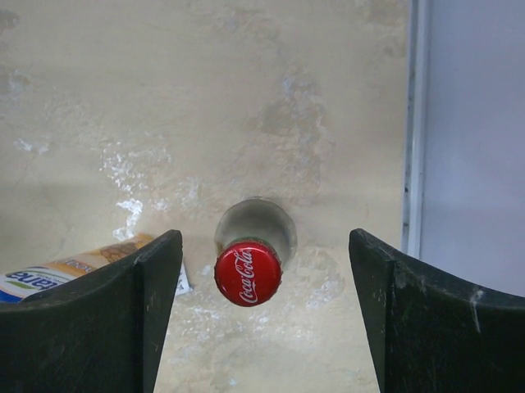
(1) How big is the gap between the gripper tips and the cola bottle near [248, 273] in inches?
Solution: 1.0
